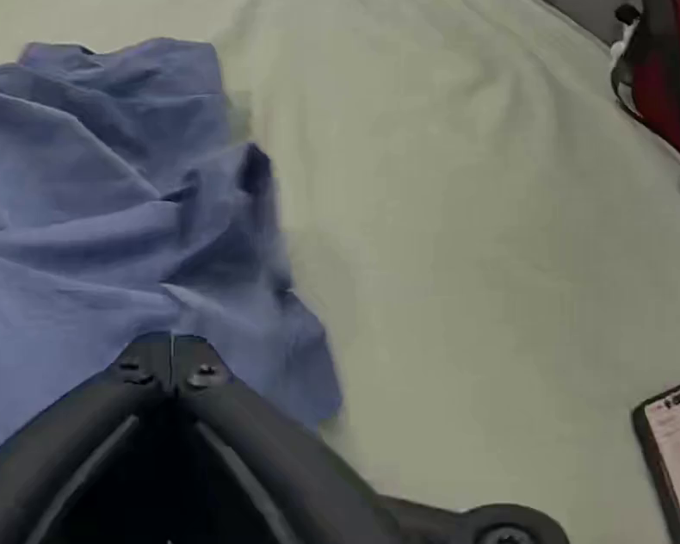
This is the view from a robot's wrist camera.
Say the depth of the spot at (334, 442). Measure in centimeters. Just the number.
20.6
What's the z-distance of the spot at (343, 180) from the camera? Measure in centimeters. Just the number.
31.4
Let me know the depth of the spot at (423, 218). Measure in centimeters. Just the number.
30.8
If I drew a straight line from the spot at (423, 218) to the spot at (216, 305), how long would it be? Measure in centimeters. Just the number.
15.6
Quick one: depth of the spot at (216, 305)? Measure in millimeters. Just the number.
198
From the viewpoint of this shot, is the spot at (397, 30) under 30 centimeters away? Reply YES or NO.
NO.
